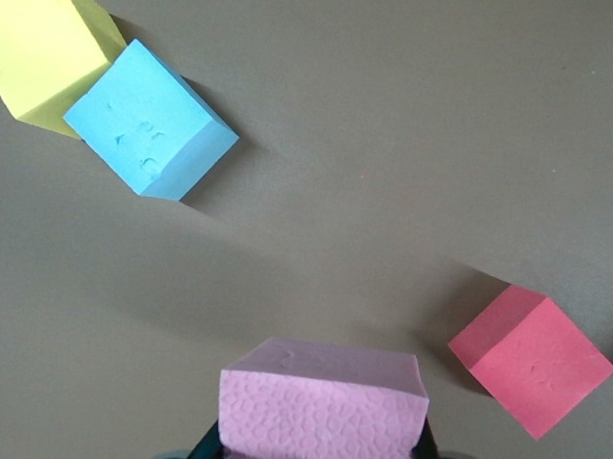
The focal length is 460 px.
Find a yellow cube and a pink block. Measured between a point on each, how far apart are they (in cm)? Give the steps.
Yellow cube: pixel (47, 41), depth ≈ 24.5 cm
Pink block: pixel (524, 349), depth ≈ 25.7 cm
Offset in the image plane ≈ 31.3 cm
Depth offset = 25.7 − 24.5 = 1.2 cm
Distance = √(offset in the image plane² + depth offset²) = √(31.3² + 1.2²) = 31.3 cm
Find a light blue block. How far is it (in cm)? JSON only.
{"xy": [141, 117], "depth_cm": 24.9}
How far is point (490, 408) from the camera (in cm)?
32.4
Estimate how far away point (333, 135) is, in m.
0.30
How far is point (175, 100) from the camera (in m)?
0.25
